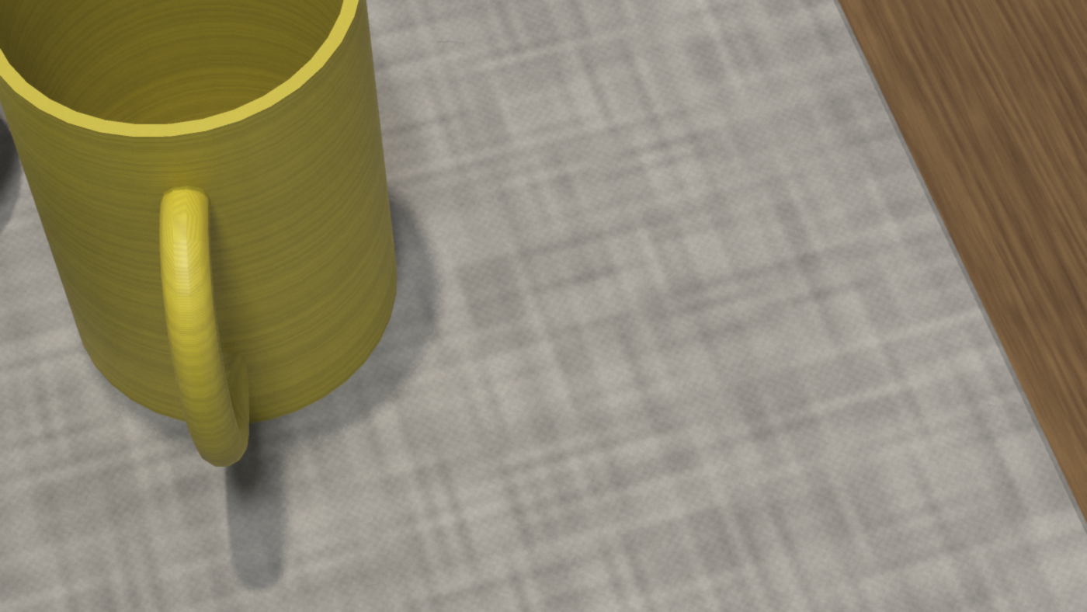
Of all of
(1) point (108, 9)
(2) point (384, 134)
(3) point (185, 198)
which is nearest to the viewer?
(3) point (185, 198)

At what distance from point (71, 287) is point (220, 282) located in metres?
0.05

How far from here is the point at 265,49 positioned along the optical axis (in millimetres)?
547

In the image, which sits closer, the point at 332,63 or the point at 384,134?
the point at 332,63

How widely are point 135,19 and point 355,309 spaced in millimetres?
83

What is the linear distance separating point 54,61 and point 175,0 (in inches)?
1.27

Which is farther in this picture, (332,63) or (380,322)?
(380,322)

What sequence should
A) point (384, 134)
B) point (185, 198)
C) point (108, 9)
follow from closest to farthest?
point (185, 198), point (108, 9), point (384, 134)

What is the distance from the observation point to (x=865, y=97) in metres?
0.60

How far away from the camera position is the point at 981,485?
53.8cm

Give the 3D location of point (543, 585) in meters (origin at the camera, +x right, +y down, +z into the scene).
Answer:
(0.000, 0.063, 0.526)

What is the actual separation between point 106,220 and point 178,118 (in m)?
0.09

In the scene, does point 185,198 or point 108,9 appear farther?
point 108,9

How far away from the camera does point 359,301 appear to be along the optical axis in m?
0.54

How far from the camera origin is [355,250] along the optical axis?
0.52 metres

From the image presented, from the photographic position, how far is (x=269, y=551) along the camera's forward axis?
0.53 m

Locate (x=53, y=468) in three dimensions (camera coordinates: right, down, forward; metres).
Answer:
(-0.114, 0.038, 0.543)

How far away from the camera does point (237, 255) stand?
1.608 ft

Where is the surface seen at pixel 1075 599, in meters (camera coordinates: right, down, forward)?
(0.120, 0.066, 0.523)

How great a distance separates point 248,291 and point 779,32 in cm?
17.9

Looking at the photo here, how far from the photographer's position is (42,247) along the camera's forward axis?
0.58 metres

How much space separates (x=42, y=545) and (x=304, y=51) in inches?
5.06

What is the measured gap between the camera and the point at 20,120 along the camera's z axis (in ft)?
1.54
